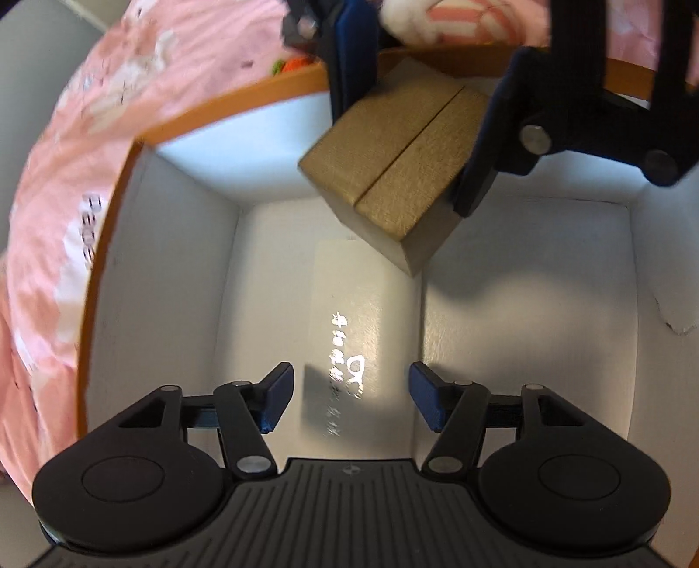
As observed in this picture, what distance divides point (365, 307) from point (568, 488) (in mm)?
122

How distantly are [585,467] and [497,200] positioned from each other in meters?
0.142

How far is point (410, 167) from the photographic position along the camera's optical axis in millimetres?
93

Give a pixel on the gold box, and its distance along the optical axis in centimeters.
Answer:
(393, 161), 9.5 centimeters

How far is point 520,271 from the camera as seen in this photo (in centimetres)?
14.7

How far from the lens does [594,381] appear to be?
0.123m

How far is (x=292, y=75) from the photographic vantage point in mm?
113

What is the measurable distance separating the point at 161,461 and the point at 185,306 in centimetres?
14.9

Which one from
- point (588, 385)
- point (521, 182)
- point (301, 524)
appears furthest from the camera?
point (521, 182)

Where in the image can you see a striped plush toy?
(441, 19)

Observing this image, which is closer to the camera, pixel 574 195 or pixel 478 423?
pixel 478 423

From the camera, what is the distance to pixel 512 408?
0.085 meters

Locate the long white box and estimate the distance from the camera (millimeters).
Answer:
(363, 323), 155 millimeters

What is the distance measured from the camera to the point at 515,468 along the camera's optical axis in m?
0.054

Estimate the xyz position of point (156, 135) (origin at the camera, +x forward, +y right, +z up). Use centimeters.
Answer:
(14.9, -11.3, 9.1)

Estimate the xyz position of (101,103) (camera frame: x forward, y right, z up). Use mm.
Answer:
(357, -419, 318)

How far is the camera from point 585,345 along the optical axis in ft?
0.422

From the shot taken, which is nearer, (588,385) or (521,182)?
(588,385)

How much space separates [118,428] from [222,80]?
33.4cm

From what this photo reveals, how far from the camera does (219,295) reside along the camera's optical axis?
0.208 m
